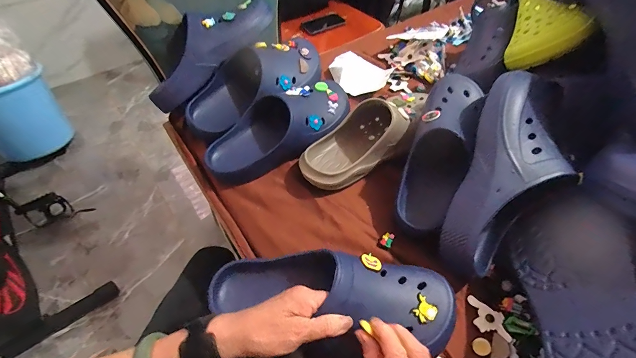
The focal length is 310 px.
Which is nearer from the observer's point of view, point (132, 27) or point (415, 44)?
point (132, 27)

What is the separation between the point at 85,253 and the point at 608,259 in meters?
1.366

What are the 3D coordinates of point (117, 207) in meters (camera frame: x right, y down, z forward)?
(-0.776, 0.111, 1.177)

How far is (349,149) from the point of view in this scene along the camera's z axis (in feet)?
1.810

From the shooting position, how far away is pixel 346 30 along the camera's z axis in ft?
3.719

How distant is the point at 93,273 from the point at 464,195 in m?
1.182

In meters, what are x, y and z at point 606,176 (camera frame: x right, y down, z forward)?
(0.322, -0.003, 0.343)

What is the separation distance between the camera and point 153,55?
60.9cm

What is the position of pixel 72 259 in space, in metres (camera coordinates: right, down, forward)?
(-0.853, 0.280, 1.053)

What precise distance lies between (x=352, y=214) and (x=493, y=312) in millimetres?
224

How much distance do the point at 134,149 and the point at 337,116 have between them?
117.6 cm

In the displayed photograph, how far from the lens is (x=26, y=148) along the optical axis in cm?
130.0

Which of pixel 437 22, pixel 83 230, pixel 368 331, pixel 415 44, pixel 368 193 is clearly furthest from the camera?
pixel 83 230

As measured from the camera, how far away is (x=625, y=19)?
1.195ft

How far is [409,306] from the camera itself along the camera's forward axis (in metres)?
0.340

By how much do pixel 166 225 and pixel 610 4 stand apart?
1.254 m

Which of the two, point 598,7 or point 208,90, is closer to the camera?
point 598,7

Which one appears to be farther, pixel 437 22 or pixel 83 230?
pixel 83 230

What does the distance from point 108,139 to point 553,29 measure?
1.622 m

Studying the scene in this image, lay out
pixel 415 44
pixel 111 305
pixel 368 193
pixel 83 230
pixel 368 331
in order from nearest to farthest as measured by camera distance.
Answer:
pixel 368 331, pixel 368 193, pixel 415 44, pixel 111 305, pixel 83 230

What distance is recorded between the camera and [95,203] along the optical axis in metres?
1.190

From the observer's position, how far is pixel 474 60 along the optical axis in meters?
0.585

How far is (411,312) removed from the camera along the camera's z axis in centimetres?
33.8
